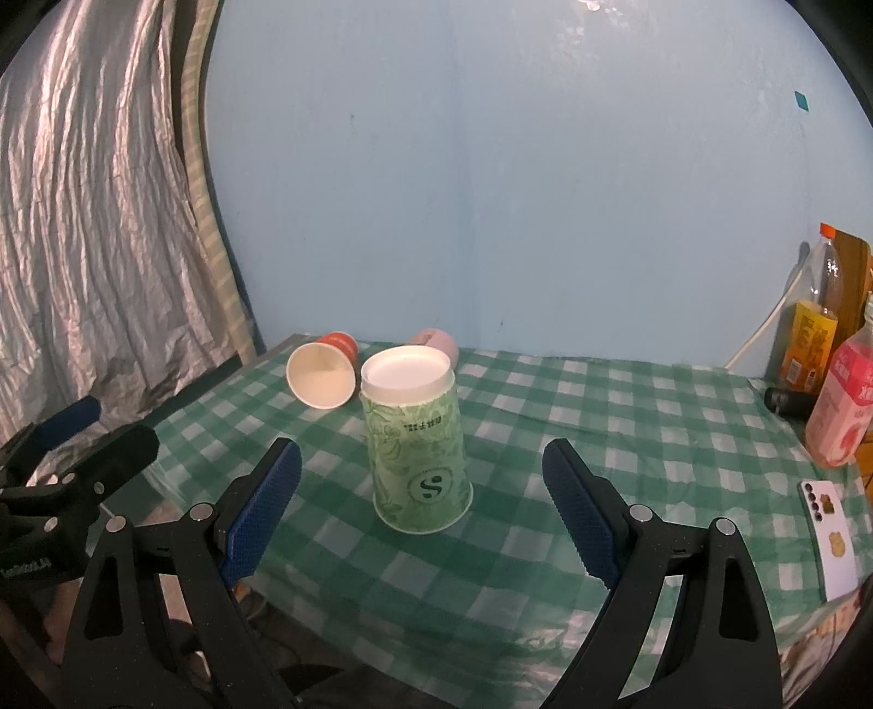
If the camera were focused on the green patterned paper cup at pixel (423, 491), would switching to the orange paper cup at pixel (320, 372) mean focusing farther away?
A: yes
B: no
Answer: A
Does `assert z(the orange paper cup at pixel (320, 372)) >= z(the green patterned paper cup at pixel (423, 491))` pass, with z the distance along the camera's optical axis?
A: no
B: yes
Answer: B
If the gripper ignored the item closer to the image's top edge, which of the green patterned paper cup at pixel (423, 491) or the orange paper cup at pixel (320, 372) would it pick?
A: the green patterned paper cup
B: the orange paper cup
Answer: A
